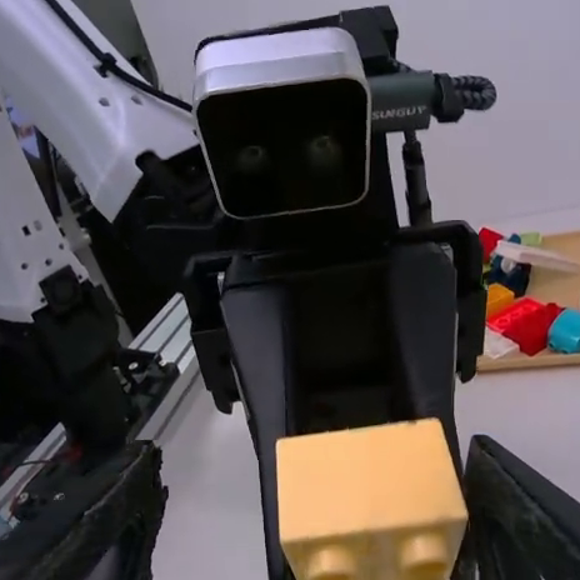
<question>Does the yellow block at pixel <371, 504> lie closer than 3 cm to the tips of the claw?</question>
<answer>yes</answer>
